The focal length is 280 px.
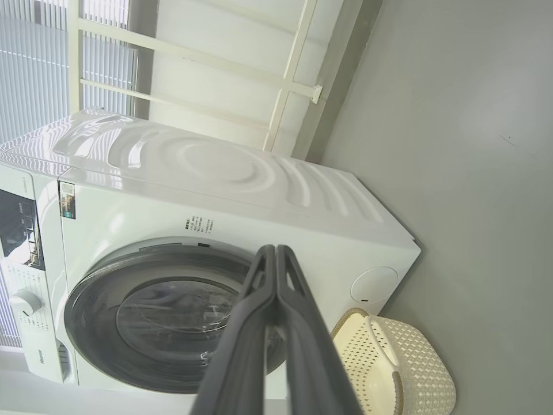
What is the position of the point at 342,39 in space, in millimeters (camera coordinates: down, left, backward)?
(-630, -247, -1055)

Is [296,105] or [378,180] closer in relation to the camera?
[378,180]

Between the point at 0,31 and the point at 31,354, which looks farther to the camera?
the point at 0,31

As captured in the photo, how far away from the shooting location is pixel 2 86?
42.87 inches

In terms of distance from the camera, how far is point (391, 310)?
65.2 centimetres

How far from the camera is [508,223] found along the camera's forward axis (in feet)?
1.440

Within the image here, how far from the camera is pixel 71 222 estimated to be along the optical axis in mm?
435

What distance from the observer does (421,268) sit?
1.944ft

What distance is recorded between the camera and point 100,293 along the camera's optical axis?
1.559ft

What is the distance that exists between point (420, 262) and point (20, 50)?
1581 mm

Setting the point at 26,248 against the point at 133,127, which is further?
the point at 133,127

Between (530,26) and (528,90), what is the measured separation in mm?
114

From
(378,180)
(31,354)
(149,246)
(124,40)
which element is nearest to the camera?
(149,246)

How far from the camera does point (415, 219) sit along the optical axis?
0.637 meters

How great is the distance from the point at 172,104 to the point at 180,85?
7.7 cm

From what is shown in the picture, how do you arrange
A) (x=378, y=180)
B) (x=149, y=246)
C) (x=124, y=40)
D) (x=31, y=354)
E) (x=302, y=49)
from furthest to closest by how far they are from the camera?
1. (x=302, y=49)
2. (x=124, y=40)
3. (x=378, y=180)
4. (x=31, y=354)
5. (x=149, y=246)

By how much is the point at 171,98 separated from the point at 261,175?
27.44 inches

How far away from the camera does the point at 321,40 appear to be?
111.8 cm

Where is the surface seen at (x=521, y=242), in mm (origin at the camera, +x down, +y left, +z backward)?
(51, -359, -417)

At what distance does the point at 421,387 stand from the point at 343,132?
85.3 centimetres

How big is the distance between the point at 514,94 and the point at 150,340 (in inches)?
33.04

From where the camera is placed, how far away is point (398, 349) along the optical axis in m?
0.453

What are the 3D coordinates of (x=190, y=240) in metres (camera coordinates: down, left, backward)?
(0.056, 0.144, -0.472)
